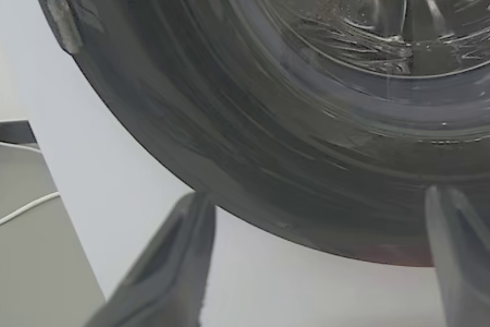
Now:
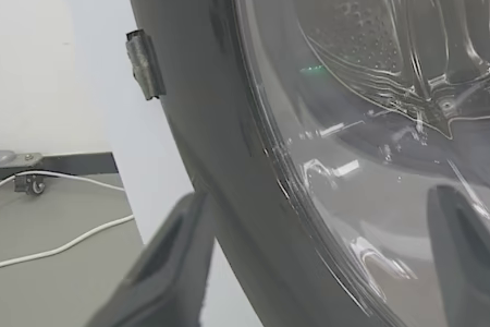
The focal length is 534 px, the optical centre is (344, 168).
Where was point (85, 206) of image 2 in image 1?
[28, 176]
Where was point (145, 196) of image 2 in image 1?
[66, 161]
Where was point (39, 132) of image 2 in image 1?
out of view
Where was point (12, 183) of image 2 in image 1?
out of view
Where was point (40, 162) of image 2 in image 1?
out of view
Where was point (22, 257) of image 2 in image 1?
out of view
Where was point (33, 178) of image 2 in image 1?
out of view
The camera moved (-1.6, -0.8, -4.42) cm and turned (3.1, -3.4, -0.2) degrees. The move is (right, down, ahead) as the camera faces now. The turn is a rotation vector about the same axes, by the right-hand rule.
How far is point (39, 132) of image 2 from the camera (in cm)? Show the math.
Match in image 1: out of view, so can't triangulate
Estimated depth ≈ 110.3 cm
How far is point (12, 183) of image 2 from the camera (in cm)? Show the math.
Match in image 1: out of view, so can't triangulate
Estimated depth ≈ 113.5 cm
